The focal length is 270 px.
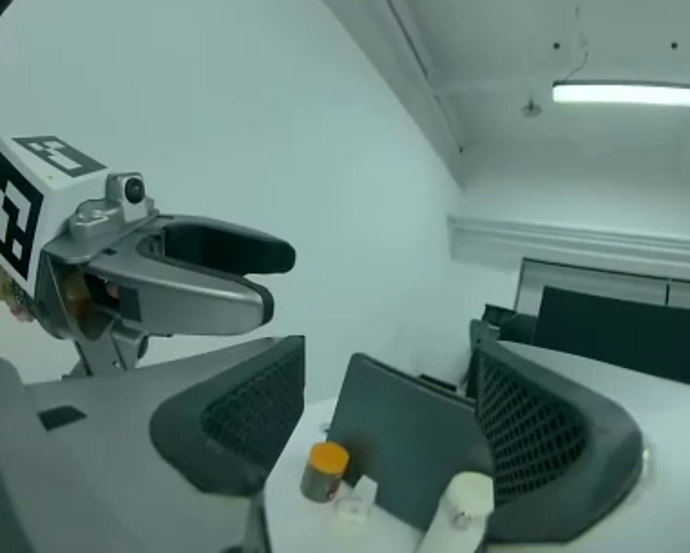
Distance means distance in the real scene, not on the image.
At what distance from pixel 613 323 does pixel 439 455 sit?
371 mm

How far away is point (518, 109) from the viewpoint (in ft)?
7.67

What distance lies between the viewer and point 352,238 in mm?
1785

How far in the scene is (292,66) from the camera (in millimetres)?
1116

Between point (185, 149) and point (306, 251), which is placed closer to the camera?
point (185, 149)

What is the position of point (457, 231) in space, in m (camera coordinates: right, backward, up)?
(1.424, -3.268, 0.539)

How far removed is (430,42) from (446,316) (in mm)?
3174

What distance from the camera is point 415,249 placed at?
2.51m

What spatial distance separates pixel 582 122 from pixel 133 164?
3.81m

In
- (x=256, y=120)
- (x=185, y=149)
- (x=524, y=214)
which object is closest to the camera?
(x=185, y=149)

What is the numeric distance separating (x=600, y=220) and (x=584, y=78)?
153.8 cm

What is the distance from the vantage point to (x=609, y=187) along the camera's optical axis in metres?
2.14

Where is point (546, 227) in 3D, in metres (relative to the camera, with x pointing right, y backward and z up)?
(2.099, -2.397, 0.424)

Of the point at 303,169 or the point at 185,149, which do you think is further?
the point at 303,169

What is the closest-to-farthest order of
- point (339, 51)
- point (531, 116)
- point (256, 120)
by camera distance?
point (256, 120) < point (339, 51) < point (531, 116)

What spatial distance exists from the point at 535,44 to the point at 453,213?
6.733ft

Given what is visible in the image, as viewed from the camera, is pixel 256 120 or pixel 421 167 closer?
pixel 256 120

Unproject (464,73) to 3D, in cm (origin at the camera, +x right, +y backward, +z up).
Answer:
(123.3, -216.7, 208.1)

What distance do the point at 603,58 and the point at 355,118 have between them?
2388 millimetres

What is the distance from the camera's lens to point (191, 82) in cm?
82.9

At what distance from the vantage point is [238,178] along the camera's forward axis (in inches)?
43.71

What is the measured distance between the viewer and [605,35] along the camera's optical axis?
1.06 meters

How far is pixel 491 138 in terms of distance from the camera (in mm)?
2998
